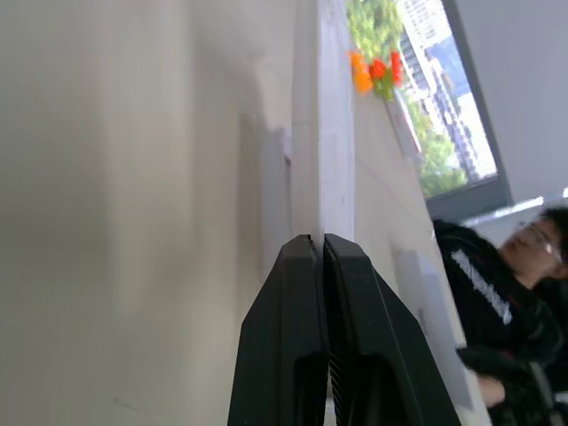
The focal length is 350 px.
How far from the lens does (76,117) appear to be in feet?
0.428

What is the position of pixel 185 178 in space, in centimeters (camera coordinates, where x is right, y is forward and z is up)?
(-4.8, 16.9, 1.8)

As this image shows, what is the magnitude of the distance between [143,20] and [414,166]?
588 millimetres

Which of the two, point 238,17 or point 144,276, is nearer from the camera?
point 144,276

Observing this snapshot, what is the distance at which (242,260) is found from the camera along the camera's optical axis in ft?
0.608

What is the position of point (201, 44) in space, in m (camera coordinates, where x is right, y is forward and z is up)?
(-0.052, 0.218, 0.108)

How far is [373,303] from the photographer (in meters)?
0.066

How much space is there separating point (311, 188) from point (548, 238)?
1.077 metres

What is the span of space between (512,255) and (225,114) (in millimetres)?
988

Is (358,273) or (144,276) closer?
(358,273)

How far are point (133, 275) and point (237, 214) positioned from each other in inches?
2.97

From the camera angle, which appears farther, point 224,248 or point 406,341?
point 224,248

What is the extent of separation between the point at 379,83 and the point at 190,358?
54.0cm

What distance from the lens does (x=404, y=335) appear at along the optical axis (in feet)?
0.209

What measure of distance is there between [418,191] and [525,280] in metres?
0.508

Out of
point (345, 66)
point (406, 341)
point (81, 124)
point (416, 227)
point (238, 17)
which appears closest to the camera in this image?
point (406, 341)

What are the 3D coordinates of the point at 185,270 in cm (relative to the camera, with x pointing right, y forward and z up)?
(-4.3, 15.1, -2.4)

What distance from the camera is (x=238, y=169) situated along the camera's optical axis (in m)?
0.207

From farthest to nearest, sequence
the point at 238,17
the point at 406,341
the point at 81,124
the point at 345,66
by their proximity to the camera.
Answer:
the point at 238,17 > the point at 345,66 > the point at 81,124 > the point at 406,341

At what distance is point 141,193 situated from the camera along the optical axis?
145 mm

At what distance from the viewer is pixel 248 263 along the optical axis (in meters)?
0.189

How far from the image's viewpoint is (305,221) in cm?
9.3

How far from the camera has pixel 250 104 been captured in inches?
9.54
